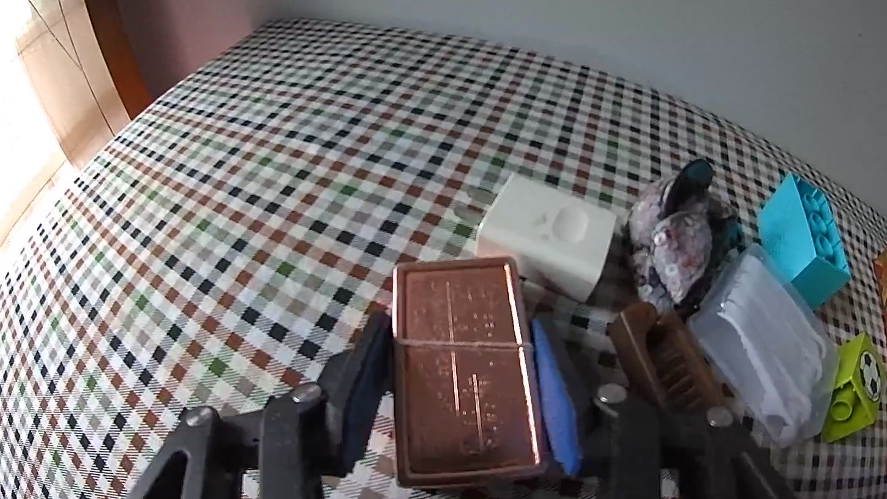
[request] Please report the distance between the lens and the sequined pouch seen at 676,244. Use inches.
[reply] 4.5in from the camera.
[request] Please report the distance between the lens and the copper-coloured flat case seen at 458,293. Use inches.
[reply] 4.6in from the camera.
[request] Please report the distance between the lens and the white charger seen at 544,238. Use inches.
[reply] 5.0in from the camera.
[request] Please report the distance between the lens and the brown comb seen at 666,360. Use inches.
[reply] 4.2in from the camera.
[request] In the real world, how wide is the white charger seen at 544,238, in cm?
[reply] Best guess: 4.5cm.
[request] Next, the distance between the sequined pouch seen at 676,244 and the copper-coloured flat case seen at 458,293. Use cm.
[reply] Straight line: 7.7cm.
